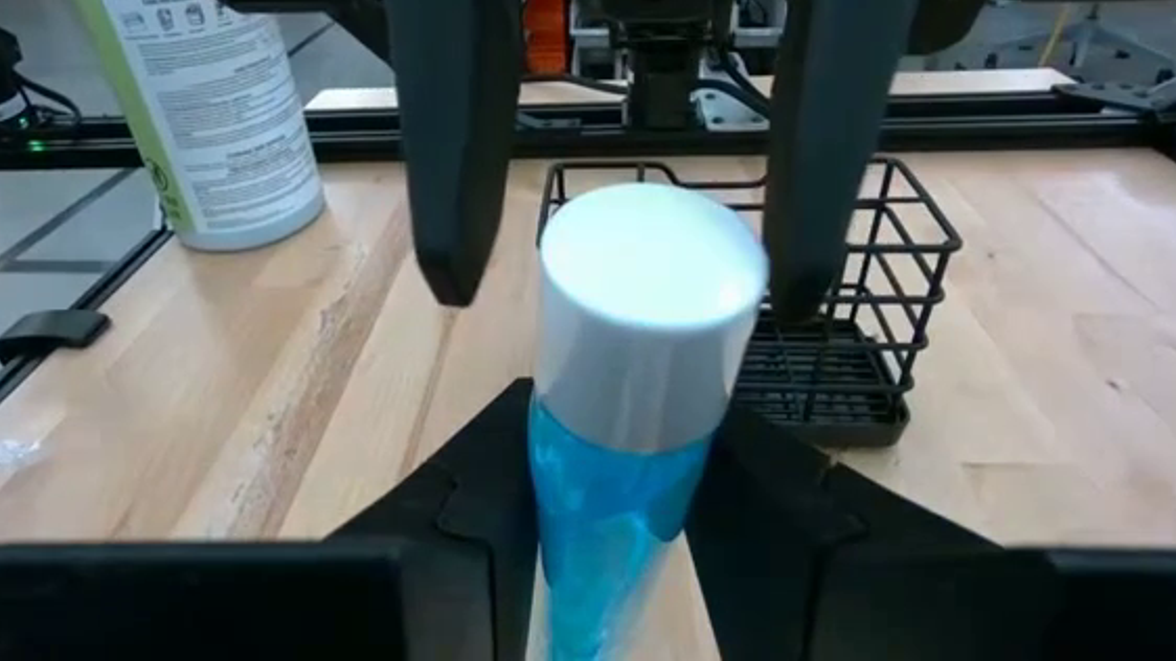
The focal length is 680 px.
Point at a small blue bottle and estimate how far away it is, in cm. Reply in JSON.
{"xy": [653, 262], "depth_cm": 6.4}
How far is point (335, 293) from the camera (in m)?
0.409
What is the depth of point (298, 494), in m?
0.286
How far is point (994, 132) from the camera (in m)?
0.507
